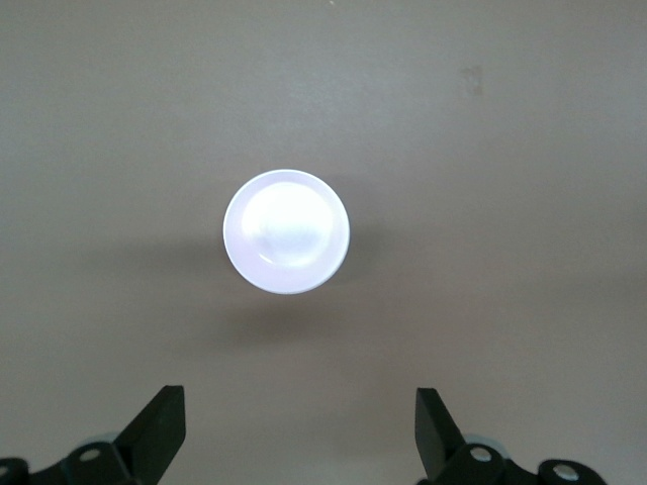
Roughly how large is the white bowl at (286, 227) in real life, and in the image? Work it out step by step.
True span ~ 12.4 cm
Opposite edges: (223, 231), (349, 231)
Span in the image = 349 - 223 = 126 px
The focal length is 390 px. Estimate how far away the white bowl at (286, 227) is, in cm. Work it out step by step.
Depth = focal length * true span / span in the image = 390 * 12.4 / 126 = 38.4 cm
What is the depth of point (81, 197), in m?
0.39
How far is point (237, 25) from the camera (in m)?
0.36
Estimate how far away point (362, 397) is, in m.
0.47
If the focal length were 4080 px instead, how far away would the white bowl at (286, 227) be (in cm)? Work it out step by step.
Depth = focal length * true span / span in the image = 4080 * 12.4 / 126 = 401.5 cm
